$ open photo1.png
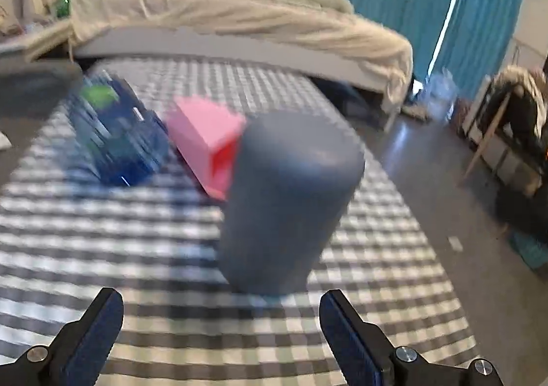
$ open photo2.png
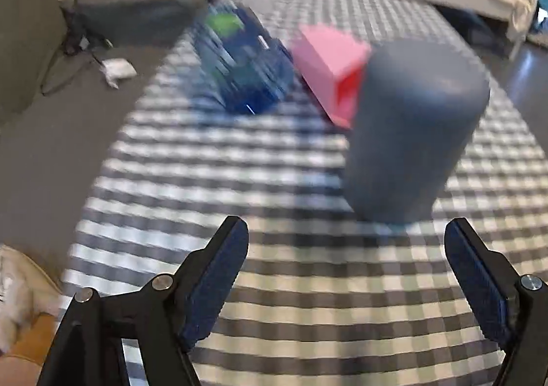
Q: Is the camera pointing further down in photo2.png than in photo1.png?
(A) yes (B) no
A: A
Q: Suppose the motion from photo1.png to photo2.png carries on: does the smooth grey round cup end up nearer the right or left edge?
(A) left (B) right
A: B
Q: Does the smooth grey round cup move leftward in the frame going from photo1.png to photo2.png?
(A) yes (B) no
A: B
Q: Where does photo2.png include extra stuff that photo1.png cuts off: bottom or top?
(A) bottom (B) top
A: A
